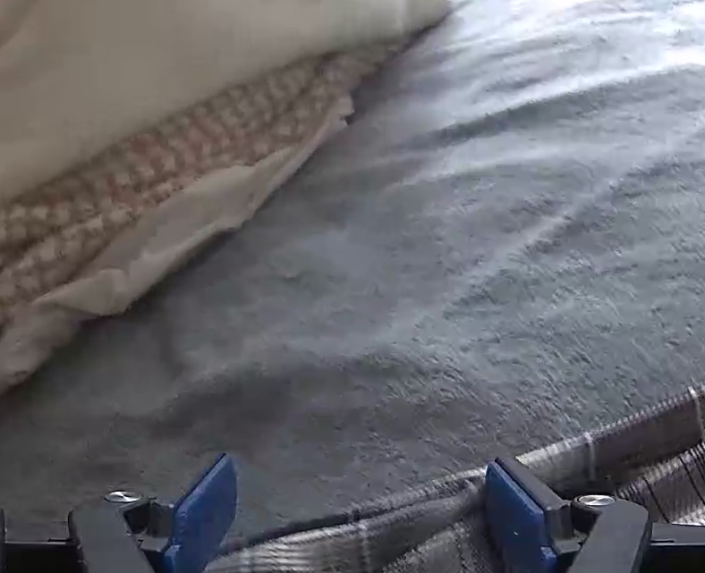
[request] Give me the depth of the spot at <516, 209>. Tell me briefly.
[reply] Looks like 27.5 cm.
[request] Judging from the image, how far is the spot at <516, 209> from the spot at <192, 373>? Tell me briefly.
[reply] Approximately 15.3 cm.
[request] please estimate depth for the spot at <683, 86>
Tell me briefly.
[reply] The depth is 29.4 cm.
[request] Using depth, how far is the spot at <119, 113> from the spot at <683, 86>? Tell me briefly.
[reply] 30.0 cm or so.
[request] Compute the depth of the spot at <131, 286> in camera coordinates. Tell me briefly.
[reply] Roughly 34.1 cm from the viewpoint.
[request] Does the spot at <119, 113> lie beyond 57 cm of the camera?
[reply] No
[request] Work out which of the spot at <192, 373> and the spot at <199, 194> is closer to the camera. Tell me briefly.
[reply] It looks like the spot at <192, 373> is nearer.
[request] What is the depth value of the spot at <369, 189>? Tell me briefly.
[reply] Its depth is about 34.9 cm.
